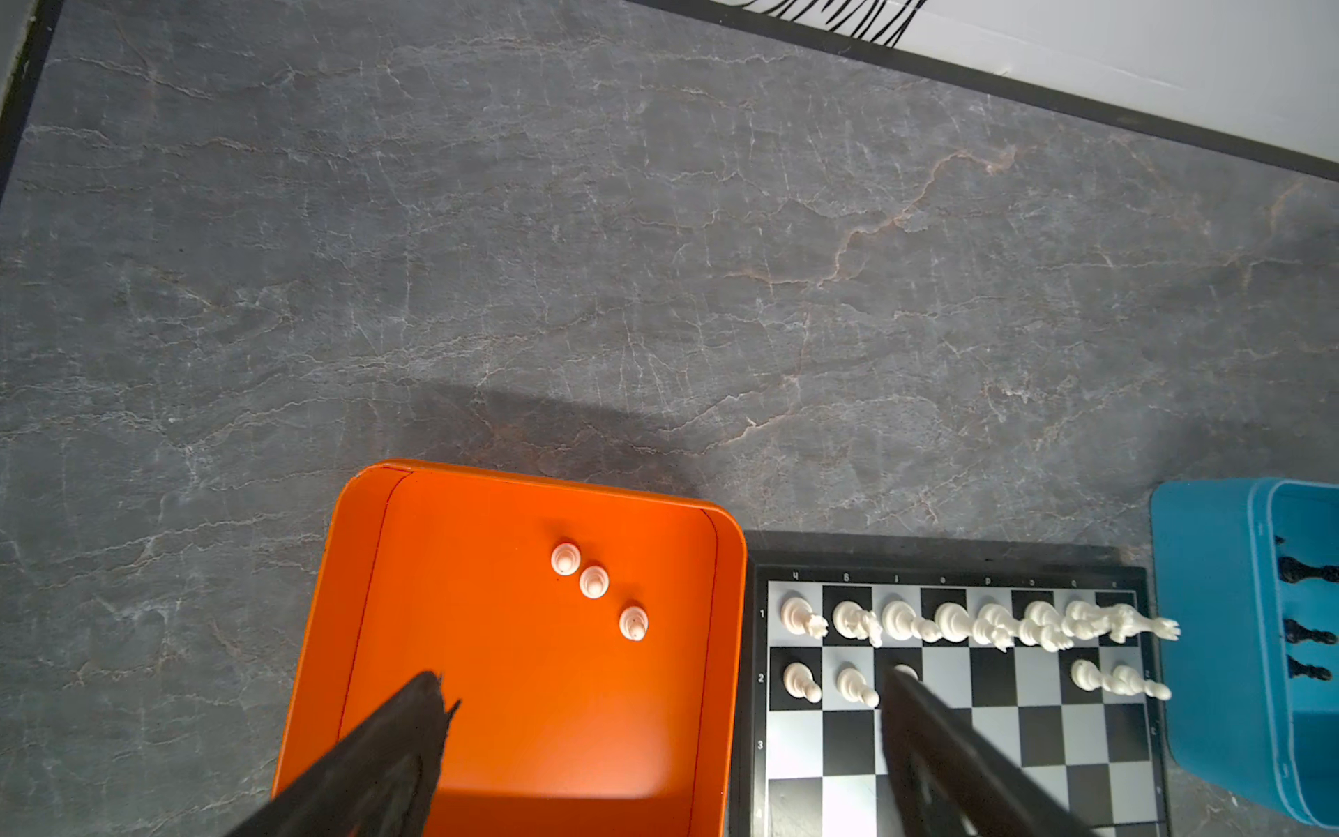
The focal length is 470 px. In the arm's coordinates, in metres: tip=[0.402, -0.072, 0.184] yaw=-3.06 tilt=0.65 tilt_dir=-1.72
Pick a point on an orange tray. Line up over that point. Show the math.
Orange tray: at (588, 742)
Where the gripper would land: (607, 580)
Error right in the picture ≈ -0.008 m
Error up in the picture ≈ -0.078 m
Picture right, in the arm's axes = (cos(yaw), sin(yaw)) = (cos(-3.06), sin(-3.06)) = (-0.997, -0.082)
Picture up, in the arm's axes = (-sin(yaw), cos(yaw)) = (0.082, -0.997)
Move = error right × picture right + error up × picture up = -0.008 × (-0.997, -0.082) + (-0.078) × (0.082, -0.997) = (0.002, 0.078) m
Goal = tip + move = (0.402, -0.072) + (0.002, 0.078) = (0.404, 0.006) m
Distance to move = √(0.002² + 0.078²) = 0.078 m
Lined up before moving (within 0.02 m)? 0.078 ≥ 0.02, so no
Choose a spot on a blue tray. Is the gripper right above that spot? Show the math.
Blue tray: at (1220, 678)
Where the gripper would land: (607, 580)
Error right in the picture ≈ 0.377 m
Error up in the picture ≈ -0.061 m
Picture right, in the arm's axes = (cos(yaw), sin(yaw)) = (cos(-3.06), sin(-3.06)) = (-0.997, -0.082)
Picture up, in the arm's axes = (-sin(yaw), cos(yaw)) = (0.082, -0.997)
Move = error right × picture right + error up × picture up = 0.377 × (-0.997, -0.082) + (-0.061) × (0.082, -0.997) = (-0.381, 0.030) m
Goal = tip + move = (0.402, -0.072) + (-0.381, 0.030) = (0.021, -0.042) m
Distance to move = √((-0.381)² + 0.030²) = 0.382 m
Lined up (within 0.02 m)? 0.382 ≥ 0.02, so no
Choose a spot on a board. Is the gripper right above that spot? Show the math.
Board: at (1081, 739)
Where the gripper would land: (607, 580)
Error right in the picture ≈ 0.288 m
Error up in the picture ≈ -0.094 m
Picture right, in the arm's axes = (cos(yaw), sin(yaw)) = (cos(-3.06), sin(-3.06)) = (-0.997, -0.082)
Picture up, in the arm's axes = (-sin(yaw), cos(yaw)) = (0.082, -0.997)
Move = error right × picture right + error up × picture up = 0.288 × (-0.997, -0.082) + (-0.094) × (0.082, -0.997) = (-0.295, 0.070) m
Goal = tip + move = (0.402, -0.072) + (-0.295, 0.070) = (0.107, -0.002) m
Distance to move = √((-0.295)² + 0.070²) = 0.303 m
Lined up (within 0.02 m)? 0.303 ≥ 0.02, so no
